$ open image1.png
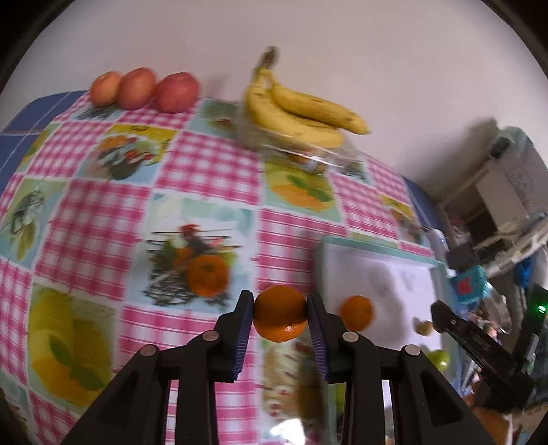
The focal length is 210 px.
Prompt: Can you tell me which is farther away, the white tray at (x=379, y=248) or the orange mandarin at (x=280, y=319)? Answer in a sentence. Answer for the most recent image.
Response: Of the white tray at (x=379, y=248) and the orange mandarin at (x=280, y=319), the one sitting further away is the white tray.

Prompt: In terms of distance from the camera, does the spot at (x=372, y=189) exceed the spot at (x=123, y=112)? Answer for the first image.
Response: Yes.

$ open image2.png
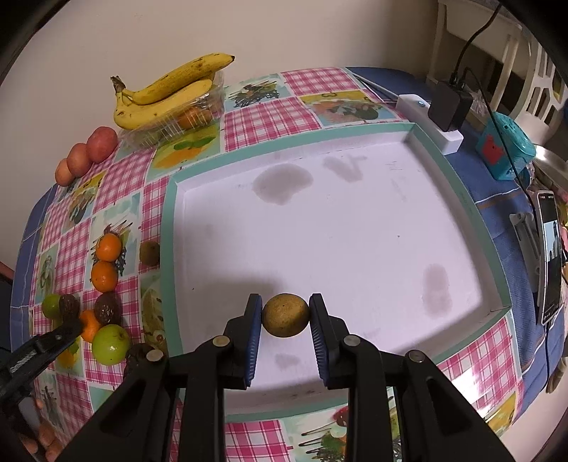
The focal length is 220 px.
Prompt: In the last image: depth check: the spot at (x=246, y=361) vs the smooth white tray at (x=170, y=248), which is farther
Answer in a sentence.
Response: When the spot at (x=246, y=361) and the smooth white tray at (x=170, y=248) are compared by camera distance, the farther is the smooth white tray at (x=170, y=248).

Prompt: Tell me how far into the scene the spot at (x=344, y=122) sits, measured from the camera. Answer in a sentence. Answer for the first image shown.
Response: The photo places the spot at (x=344, y=122) at a depth of 28.1 centimeters.

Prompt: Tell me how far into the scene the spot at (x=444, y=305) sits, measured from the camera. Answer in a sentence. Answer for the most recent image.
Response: The spot at (x=444, y=305) sits 14.9 centimeters from the camera.

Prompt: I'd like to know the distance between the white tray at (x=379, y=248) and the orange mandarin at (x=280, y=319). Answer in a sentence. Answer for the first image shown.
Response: The distance of the white tray at (x=379, y=248) from the orange mandarin at (x=280, y=319) is about 19.7 centimeters.

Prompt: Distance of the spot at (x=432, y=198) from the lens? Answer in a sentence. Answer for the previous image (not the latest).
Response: The range from the camera to the spot at (x=432, y=198) is 57.6 centimeters.

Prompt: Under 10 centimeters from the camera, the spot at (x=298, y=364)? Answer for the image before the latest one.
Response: No.

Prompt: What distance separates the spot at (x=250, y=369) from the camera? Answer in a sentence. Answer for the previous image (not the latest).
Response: The depth of the spot at (x=250, y=369) is 16.1 centimeters.

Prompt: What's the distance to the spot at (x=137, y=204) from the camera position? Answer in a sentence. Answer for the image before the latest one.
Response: The depth of the spot at (x=137, y=204) is 18.4 centimeters.

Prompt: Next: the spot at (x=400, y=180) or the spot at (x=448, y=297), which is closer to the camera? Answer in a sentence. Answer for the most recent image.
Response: Between the spot at (x=400, y=180) and the spot at (x=448, y=297), the one that comes first in depth is the spot at (x=448, y=297).

